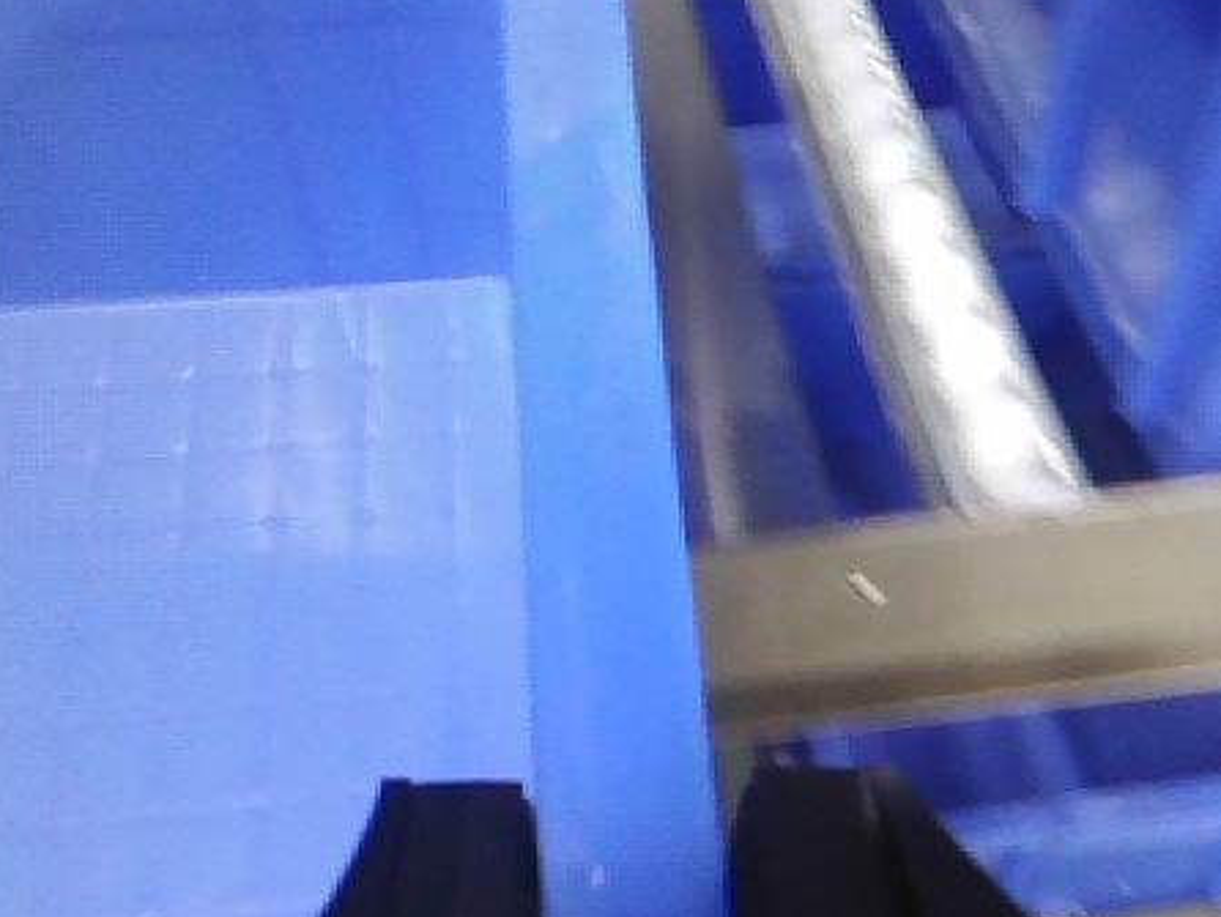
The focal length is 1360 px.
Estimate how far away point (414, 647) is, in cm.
29.4
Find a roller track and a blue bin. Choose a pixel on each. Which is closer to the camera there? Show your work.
Roller track: pixel (902, 239), depth ≈ 45.7 cm
Blue bin: pixel (110, 704), depth ≈ 28.7 cm
Compare the depths: 28.7 < 45.7
Answer: blue bin
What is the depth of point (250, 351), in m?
0.327
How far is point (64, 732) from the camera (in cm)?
28.4
